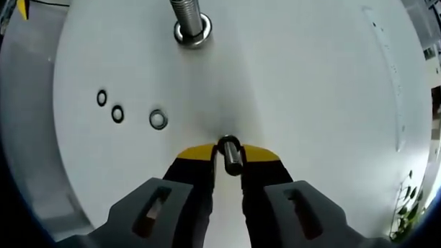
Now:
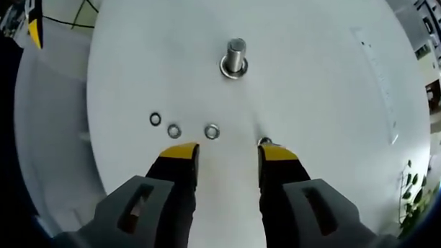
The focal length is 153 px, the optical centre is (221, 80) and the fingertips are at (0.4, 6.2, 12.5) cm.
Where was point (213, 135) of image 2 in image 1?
[160, 124]
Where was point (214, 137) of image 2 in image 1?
[161, 126]
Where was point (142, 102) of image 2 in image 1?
[98, 80]
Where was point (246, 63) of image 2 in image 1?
[211, 26]
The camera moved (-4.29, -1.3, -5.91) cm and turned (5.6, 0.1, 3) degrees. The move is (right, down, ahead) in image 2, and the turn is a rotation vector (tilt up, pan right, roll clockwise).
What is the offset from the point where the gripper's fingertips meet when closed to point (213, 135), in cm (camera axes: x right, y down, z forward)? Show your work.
Same point in image 1: (160, 124)
Lens distortion: small
Corrected for the turn = (160, 124) rotated by (-5.6, -0.1, -3) degrees = (160, 144)
Disparity in x = 160 − 213 = -53 px
Pixels from centre = 160 − 221 = -61 px
Depth = (focal length × move right − pixels from centre × move ahead) ÷ disparity = (153 × (-4.29) − (-61) × (-5.91)) ÷ (-53) = (-656.37 − 360.51) ÷ (-53) = -1016.88 ÷ (-53) = 19.2 cm
Right of the camera ≈ -1.0 cm
Down from the camera ≈ 7.3 cm
Offset = (right, down, depth) − fingertips = (-1.0, 7.3, 19.2) − (0.4, 6.2, 12.5) = (-1.4, 1.1, 6.7) cm
Would the fingertips close on that exact spot? no
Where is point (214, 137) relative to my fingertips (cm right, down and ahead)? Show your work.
Same point in image 1: (161, 126)
Lens distortion: small
Corrected for the turn = (161, 126) rotated by (-5.6, -0.1, -3) degrees = (161, 146)
Disparity in x = 161 − 214 = -53 px
Pixels from centre = 161 − 221 = -60 px
Depth = (focal length × move right − pixels from centre × move ahead) ÷ disparity = (153 × (-4.29) − (-60) × (-5.91)) ÷ (-53) = (-656.37 − 354.6) ÷ (-53) = -1010.97 ÷ (-53) = 19.1 cm
Right of the camera ≈ -1.0 cm
Down from the camera ≈ 7.5 cm
Offset = (right, down, depth) − fingertips = (-1.0, 7.5, 19.1) − (0.4, 6.2, 12.5) = (-1.4, 1.3, 6.6) cm
Would the fingertips close on that exact spot? no
